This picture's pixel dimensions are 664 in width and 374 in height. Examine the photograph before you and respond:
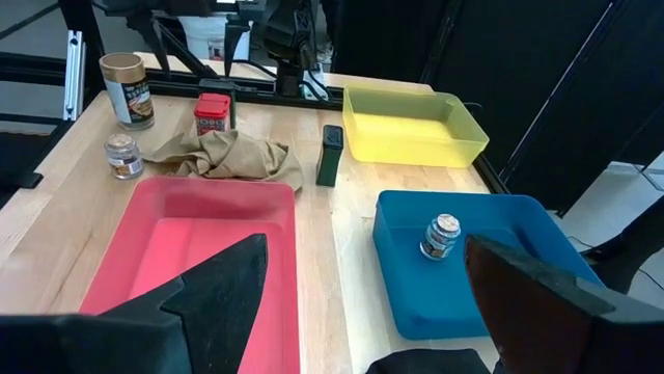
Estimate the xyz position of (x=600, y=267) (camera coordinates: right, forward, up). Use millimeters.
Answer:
(1262, 1572, -372)

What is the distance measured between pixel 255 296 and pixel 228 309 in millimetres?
18

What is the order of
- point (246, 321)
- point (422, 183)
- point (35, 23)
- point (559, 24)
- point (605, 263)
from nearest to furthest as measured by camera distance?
point (246, 321), point (422, 183), point (559, 24), point (605, 263), point (35, 23)

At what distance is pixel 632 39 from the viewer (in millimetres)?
1257

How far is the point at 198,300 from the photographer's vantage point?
0.208ft

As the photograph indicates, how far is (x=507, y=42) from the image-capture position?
1274mm

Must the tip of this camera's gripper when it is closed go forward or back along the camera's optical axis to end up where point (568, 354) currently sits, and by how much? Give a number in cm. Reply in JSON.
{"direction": "back", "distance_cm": 4.4}

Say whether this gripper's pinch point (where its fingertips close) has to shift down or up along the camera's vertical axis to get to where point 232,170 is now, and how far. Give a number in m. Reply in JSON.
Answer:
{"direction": "up", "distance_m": 0.043}

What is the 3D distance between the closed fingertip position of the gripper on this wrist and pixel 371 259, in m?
0.355

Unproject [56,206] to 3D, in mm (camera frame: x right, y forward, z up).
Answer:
(-359, 430, -22)

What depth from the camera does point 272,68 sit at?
2.623 feet

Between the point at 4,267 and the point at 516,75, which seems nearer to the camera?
the point at 4,267

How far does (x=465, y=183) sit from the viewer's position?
614 millimetres

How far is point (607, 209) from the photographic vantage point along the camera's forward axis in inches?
81.88

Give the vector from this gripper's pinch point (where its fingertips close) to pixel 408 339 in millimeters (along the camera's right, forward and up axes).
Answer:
(74, 267, -151)

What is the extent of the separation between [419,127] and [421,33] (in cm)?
77.8

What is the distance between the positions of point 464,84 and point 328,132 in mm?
1094

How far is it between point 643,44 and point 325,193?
4.961ft

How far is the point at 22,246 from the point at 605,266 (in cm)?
202.3

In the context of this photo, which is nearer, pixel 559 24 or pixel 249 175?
pixel 249 175

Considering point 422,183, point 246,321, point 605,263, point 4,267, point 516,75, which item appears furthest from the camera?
point 605,263

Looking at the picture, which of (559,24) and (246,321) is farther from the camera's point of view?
(559,24)

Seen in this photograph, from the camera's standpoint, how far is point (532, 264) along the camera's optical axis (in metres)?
0.081

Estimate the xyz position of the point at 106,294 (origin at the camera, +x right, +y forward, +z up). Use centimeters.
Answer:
(-21.6, 31.6, -10.0)

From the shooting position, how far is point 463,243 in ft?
1.650

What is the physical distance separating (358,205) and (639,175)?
9.662ft

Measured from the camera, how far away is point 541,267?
0.259ft
